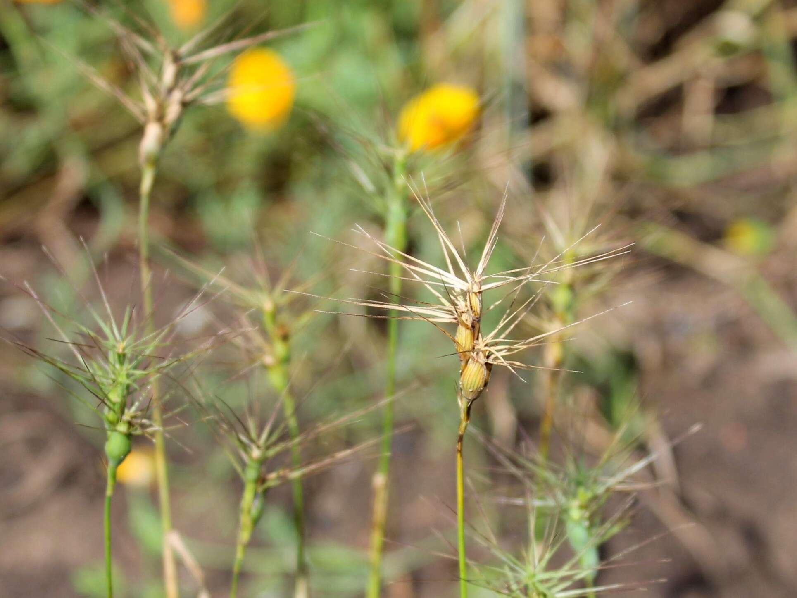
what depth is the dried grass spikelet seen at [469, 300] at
roughly 17.6 cm

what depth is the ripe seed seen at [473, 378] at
roughly 17.8 cm

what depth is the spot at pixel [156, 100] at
roughly 22.8 cm

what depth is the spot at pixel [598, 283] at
roughly 25.0 cm

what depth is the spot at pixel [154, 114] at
roughly 22.8 cm

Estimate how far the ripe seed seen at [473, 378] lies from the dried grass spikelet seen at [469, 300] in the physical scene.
roughly 1.2 cm

